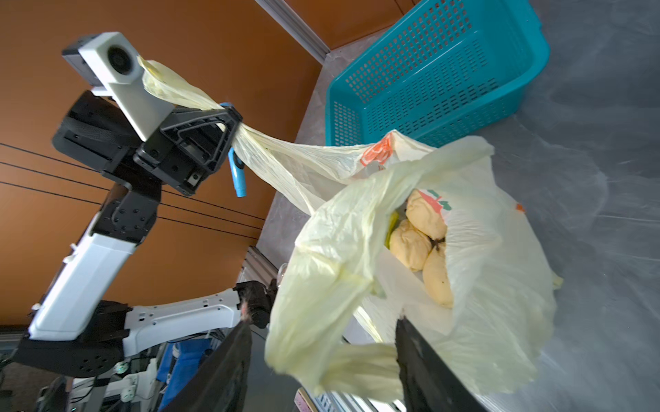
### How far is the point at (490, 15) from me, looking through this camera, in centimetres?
~38.7 centimetres

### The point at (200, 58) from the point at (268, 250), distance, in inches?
~22.2 inches

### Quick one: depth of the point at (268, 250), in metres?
~0.771 metres

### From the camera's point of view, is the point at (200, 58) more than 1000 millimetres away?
nope

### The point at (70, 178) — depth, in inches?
~21.6 inches

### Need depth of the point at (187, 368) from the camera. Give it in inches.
~30.8 inches

